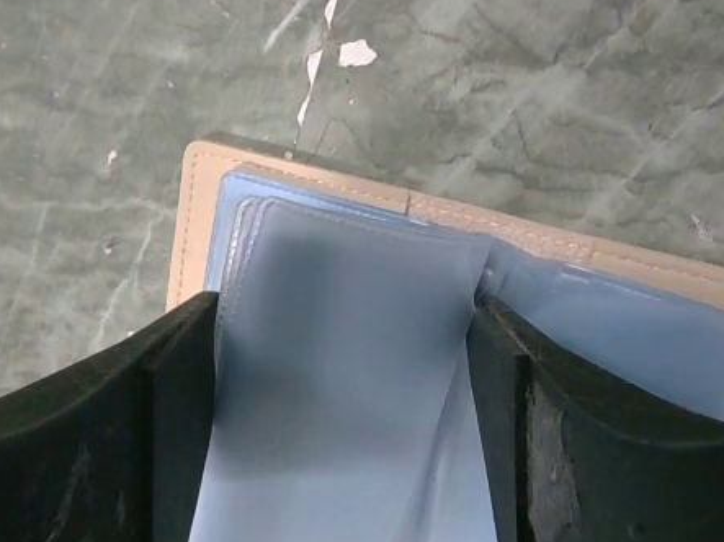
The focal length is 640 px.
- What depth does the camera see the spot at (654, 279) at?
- 142 mm.
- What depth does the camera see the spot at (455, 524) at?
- 166 mm.
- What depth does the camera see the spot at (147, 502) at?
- 102 mm.
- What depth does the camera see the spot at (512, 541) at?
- 112 mm.
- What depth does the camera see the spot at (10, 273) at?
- 192 mm.
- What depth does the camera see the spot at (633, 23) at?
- 130 mm.
